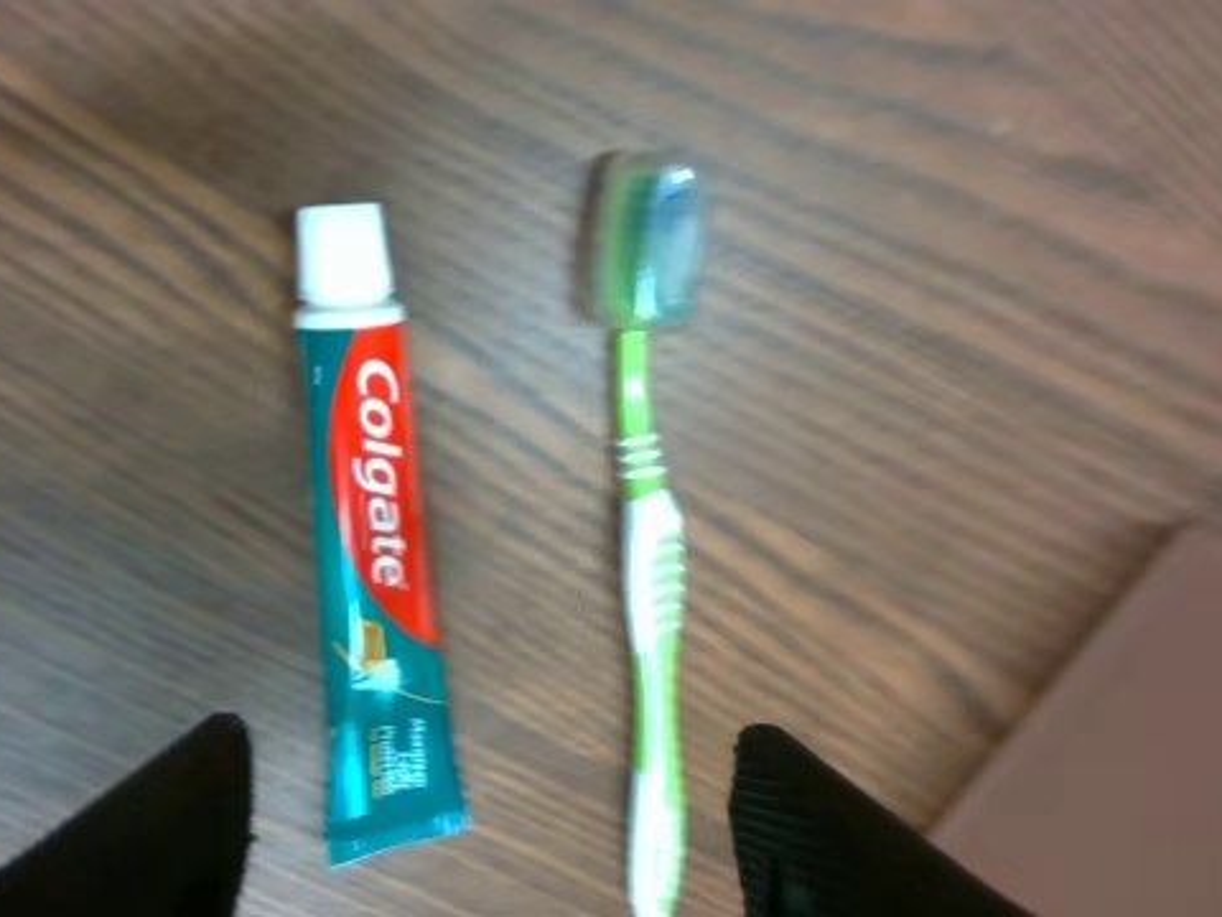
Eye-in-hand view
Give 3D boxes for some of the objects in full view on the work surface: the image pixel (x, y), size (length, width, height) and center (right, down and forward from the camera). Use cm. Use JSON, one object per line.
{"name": "Colgate toothpaste tube", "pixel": [393, 755], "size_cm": [12.7, 2.6, 3.2], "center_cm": [-4.9, 1.5, 16.5]}

